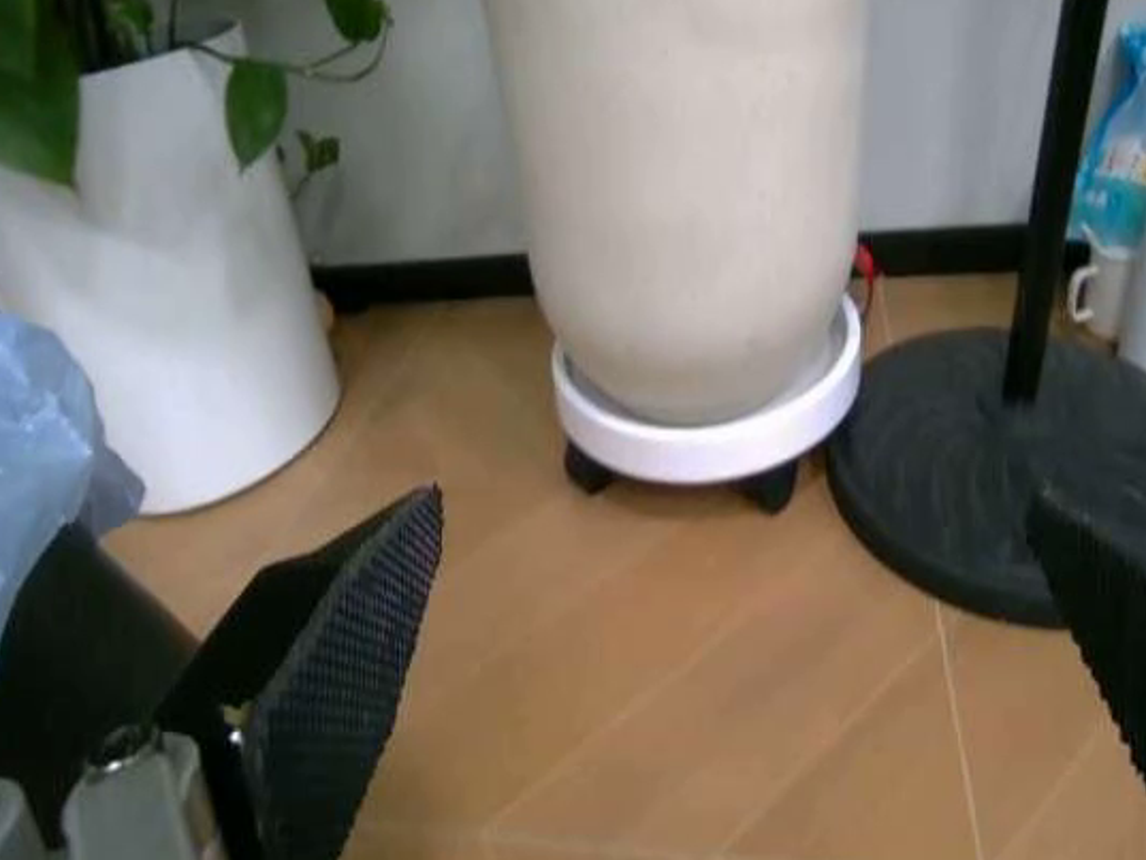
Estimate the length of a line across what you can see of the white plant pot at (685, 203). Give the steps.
Real span ≈ 34.6 cm
Edge pixels: (523, 203), (856, 203)
Span in pixels = 856 − 523 = 333 px
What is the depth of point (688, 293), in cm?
67.0
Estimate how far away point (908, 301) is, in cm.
110.0
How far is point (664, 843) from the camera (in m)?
0.570
